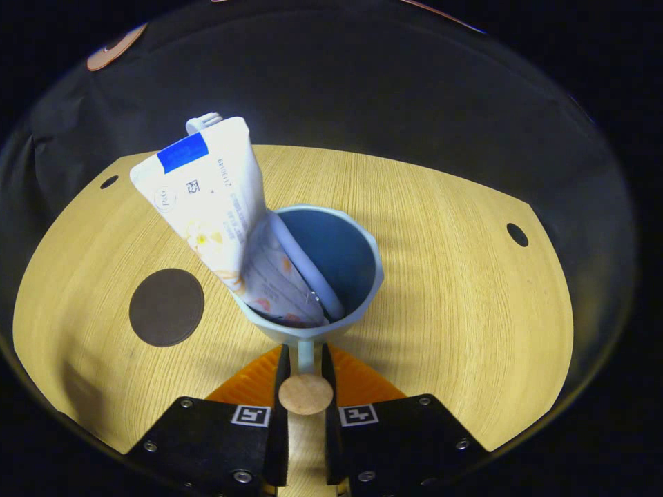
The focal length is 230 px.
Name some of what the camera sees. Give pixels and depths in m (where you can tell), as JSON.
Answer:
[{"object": "cup", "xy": [342, 276]}, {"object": "coaster", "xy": [166, 307], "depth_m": 0.191}, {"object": "toothpaste", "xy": [217, 208]}]

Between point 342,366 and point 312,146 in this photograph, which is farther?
point 312,146

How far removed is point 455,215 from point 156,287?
445 millimetres

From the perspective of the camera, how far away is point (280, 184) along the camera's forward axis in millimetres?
330

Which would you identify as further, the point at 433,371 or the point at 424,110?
the point at 424,110

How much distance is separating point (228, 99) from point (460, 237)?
0.464 metres

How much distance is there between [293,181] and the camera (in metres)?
0.336

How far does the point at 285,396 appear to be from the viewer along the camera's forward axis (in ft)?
0.235

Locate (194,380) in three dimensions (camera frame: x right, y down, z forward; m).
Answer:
(-0.129, 0.149, 0.148)

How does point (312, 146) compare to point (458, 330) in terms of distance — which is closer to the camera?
point (458, 330)

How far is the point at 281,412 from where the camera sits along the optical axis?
64mm

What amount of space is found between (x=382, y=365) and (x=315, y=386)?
13.4 centimetres

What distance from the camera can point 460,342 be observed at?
0.649 ft

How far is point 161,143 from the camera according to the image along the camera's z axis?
0.366 m

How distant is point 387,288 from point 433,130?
30.1 centimetres

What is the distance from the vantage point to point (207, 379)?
152 mm

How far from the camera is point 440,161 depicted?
358 millimetres

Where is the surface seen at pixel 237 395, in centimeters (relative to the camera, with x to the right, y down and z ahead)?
(-3.9, 7.4, 7.1)
